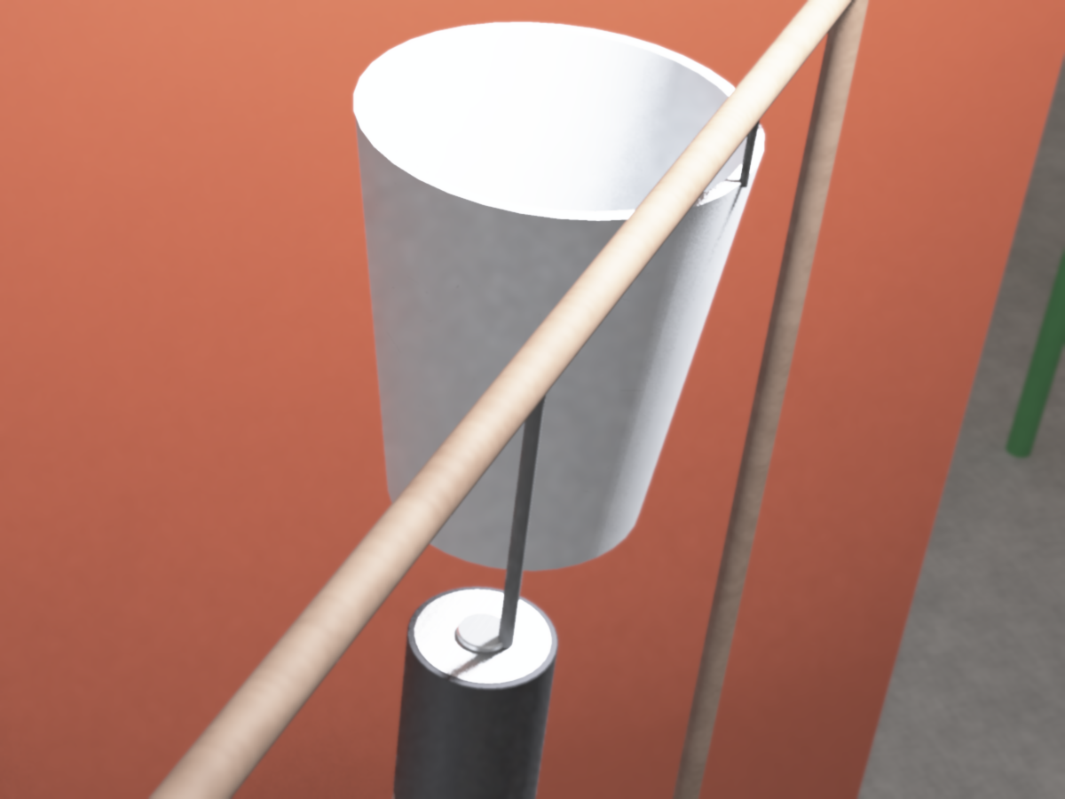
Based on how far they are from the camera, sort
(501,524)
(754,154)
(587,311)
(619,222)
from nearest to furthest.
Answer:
(587,311), (619,222), (754,154), (501,524)

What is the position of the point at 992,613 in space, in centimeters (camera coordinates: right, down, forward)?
(44.6, 20.7, 200.0)

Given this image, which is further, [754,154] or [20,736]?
[20,736]

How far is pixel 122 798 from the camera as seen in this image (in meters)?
0.81

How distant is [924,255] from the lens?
814 mm

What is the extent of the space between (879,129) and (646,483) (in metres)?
0.34

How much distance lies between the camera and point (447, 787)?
14.06 inches

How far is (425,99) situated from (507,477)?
0.283ft

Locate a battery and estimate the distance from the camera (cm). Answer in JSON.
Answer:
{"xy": [473, 700], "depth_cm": 34.4}

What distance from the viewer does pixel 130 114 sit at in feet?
2.10

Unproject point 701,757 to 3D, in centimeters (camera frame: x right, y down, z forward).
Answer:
(4.9, 10.3, 59.5)

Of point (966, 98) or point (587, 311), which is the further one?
point (966, 98)

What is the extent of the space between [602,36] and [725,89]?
0.110 feet

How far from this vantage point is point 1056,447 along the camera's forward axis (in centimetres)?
223.9

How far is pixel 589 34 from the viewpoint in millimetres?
464

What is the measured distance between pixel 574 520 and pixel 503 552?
0.02 meters

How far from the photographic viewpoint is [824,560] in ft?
2.95

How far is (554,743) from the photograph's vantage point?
89.9 centimetres
